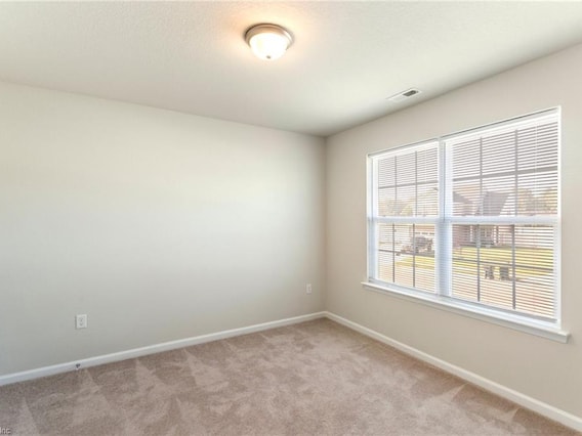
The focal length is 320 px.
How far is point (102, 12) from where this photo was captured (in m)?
1.77

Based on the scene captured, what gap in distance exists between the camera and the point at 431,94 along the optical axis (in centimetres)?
277

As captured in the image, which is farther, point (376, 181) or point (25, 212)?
point (376, 181)

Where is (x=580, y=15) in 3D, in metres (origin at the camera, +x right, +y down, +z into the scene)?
(1.60, -1.12, 1.67)

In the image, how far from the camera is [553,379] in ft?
6.73

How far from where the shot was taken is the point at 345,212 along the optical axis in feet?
13.1

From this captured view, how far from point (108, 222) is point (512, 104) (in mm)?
3566

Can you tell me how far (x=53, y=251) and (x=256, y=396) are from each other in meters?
2.14

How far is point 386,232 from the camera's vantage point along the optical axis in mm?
3504

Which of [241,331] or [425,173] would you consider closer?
[425,173]

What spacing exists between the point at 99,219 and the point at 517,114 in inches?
142

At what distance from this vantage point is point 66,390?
2555 millimetres

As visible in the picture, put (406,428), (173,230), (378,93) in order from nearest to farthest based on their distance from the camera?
1. (406,428)
2. (378,93)
3. (173,230)

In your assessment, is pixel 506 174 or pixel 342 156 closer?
pixel 506 174

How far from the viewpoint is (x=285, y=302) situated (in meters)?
4.04

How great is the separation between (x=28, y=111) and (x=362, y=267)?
3556 millimetres

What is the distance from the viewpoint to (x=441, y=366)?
9.07 ft

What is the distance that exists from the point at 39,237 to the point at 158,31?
81.2 inches

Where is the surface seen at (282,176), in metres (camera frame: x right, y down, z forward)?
(-0.10, -0.53, 4.02)

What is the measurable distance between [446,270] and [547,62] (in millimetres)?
1756

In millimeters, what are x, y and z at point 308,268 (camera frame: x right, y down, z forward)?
(249, 681, 4232)

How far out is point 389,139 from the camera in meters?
3.33

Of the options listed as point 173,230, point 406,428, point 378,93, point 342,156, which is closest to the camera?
point 406,428
